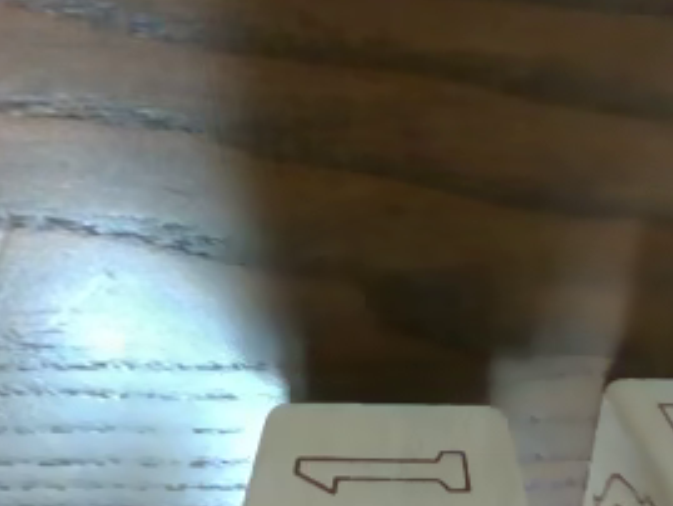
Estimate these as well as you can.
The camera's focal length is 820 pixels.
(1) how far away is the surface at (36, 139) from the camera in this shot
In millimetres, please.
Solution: 103
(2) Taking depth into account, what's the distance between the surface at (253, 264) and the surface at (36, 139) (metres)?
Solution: 0.031
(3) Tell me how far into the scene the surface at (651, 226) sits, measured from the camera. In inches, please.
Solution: 4.2
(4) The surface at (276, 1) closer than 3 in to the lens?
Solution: No.
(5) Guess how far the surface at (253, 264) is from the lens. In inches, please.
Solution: 4.3
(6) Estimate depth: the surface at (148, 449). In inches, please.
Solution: 4.6
